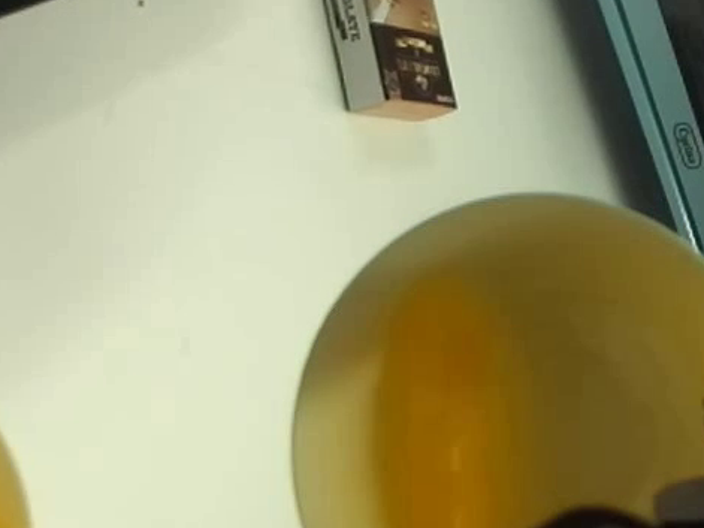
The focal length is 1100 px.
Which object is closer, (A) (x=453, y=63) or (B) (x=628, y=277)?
(B) (x=628, y=277)

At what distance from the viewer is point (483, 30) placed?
0.503 m

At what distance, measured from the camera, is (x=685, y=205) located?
1.925ft

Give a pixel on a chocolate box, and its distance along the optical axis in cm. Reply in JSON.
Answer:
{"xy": [393, 0], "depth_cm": 40.6}

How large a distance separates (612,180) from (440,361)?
1.428 ft

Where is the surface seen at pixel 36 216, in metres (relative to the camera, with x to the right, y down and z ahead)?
(-0.074, -0.011, 0.284)

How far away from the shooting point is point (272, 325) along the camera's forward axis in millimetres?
343

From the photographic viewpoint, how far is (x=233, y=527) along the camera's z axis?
1.027 ft

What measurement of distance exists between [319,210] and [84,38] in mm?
97

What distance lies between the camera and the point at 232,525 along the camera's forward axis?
313 millimetres

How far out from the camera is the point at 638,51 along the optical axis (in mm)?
560

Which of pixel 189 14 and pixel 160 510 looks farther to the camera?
pixel 189 14

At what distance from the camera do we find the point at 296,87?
37.8cm

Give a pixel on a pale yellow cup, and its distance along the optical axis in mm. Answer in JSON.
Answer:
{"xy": [594, 331], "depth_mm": 180}

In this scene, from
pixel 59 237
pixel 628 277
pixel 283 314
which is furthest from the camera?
pixel 283 314

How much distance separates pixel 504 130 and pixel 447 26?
5.6 cm

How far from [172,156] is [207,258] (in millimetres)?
30

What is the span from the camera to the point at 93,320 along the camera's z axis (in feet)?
0.951

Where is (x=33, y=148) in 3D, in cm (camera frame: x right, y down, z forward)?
(-7.5, -2.7, 28.7)
